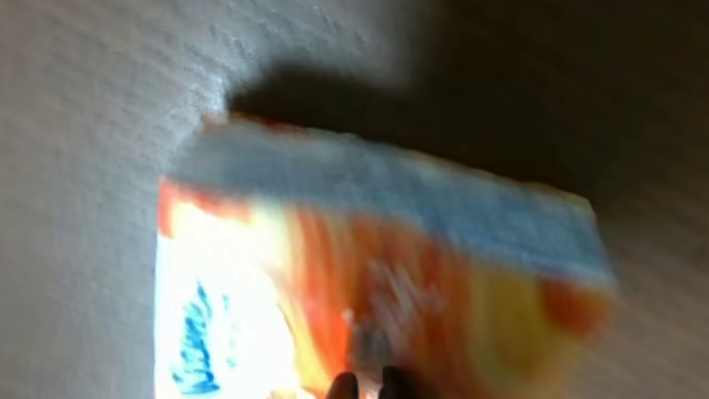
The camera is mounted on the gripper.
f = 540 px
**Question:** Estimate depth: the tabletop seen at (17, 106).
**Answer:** 105 mm from the camera.

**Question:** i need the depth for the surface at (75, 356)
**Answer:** Roughly 134 mm.

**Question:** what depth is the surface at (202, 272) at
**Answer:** 86 mm.

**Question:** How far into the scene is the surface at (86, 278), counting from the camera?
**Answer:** The surface at (86, 278) sits about 122 mm away.

